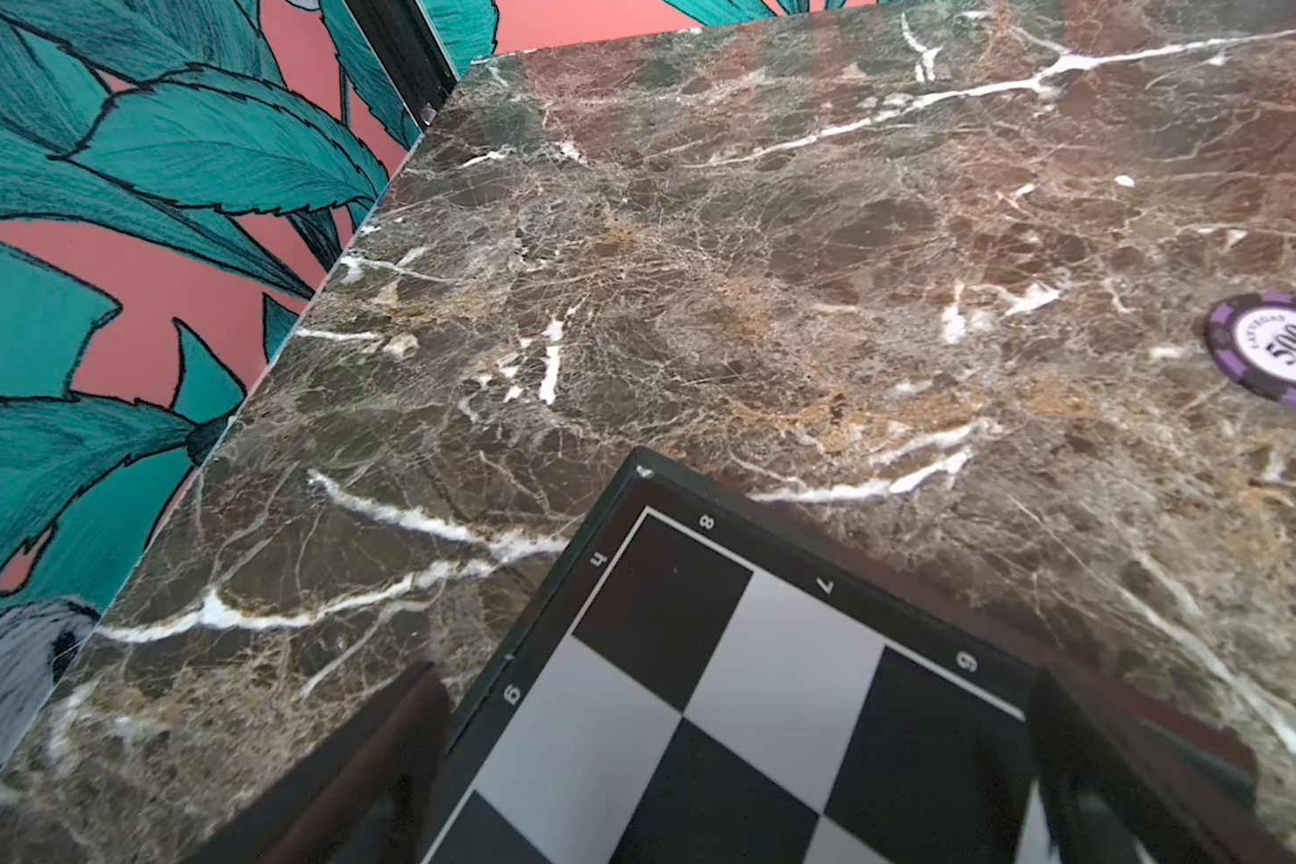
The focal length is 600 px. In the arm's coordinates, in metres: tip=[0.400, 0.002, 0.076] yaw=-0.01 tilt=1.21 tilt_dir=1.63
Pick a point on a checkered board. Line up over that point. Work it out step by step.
Checkered board: pixel (725, 713)
Going straight down, the gripper lands at: (760, 737)
Error right in the image ≈ -0.007 m
Error up in the image ≈ 0.005 m
Image right, in the arm's axes = (cos(yaw), sin(yaw)) = (cos(-0.01), sin(-0.01)) = (1.000, -0.010)
Image up, in the arm's axes = (-sin(yaw), cos(yaw)) = (0.010, 1.000)
Move = error right * image right + error up * image up = -0.007 * (1.000, -0.010) + 0.005 * (0.010, 1.000) = (-0.007, 0.005) m
New position = tip + move = (0.400, 0.002) + (-0.007, 0.005) = (0.393, 0.007) m
Distance to move = sqrt((-0.007)^2 + 0.005^2) = 0.009 m
Already lined up (within 0.02 m)? 0.009 < 0.02, so yes
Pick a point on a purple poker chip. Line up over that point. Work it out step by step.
Purple poker chip: pixel (1293, 352)
Going straight down, the gripper lands at: (760, 737)
Error right in the image ≈ 0.161 m
Error up in the image ≈ 0.094 m
Image right, in the arm's axes = (cos(yaw), sin(yaw)) = (cos(-0.01), sin(-0.01)) = (1.000, -0.010)
Image up, in the arm's axes = (-sin(yaw), cos(yaw)) = (0.010, 1.000)
Move = error right * image right + error up * image up = 0.161 * (1.000, -0.010) + 0.094 * (0.010, 1.000) = (0.162, 0.092) m
New position = tip + move = (0.400, 0.002) + (0.162, 0.092) = (0.562, 0.094) m
Distance to move = sqrt(0.162^2 + 0.092^2) = 0.186 m
Already lined up (within 0.02 m)? 0.186 >= 0.02, so no
